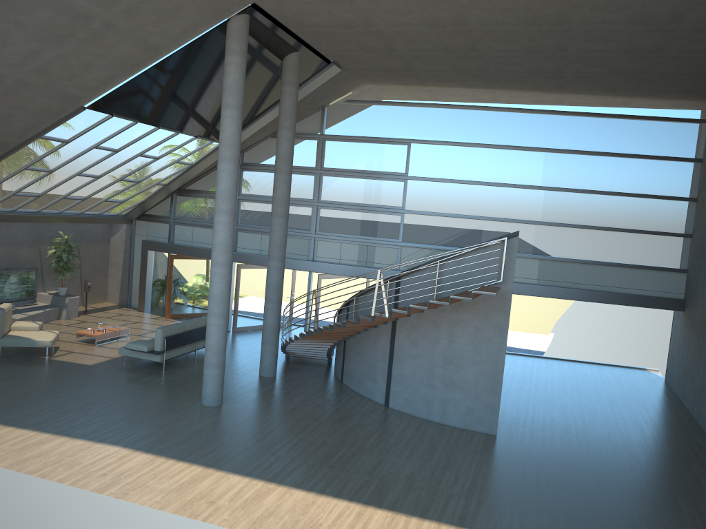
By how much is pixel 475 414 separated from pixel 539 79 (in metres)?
7.90

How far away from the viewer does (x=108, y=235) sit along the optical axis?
20277 mm

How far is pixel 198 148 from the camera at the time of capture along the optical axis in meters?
16.0

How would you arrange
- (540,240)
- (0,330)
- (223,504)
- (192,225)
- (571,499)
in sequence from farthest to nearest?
(192,225)
(540,240)
(0,330)
(571,499)
(223,504)

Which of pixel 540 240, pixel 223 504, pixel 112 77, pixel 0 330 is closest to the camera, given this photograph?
pixel 223 504

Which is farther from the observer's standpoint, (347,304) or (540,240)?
(540,240)

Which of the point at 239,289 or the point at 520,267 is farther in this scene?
the point at 239,289

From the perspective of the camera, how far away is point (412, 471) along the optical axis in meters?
8.97

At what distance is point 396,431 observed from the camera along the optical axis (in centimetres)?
1059

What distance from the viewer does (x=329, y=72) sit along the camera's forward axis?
564 inches

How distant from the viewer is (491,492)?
8.50m

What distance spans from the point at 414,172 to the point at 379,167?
3.15 feet

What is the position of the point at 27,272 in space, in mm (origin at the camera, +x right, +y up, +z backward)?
(-8934, -217, -16767)

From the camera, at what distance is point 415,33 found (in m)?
11.4

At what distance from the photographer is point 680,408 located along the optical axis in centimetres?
1361

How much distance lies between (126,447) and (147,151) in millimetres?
8177

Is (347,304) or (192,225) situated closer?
(347,304)

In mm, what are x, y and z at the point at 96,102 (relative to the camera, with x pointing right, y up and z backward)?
(-4836, 3044, -11512)

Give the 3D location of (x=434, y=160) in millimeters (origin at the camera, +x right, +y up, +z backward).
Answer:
(2147, 2727, -16067)

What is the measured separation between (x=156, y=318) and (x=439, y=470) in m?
12.0

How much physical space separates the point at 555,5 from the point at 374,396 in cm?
767

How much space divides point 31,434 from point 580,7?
34.5 feet

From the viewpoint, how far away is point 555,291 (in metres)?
15.5
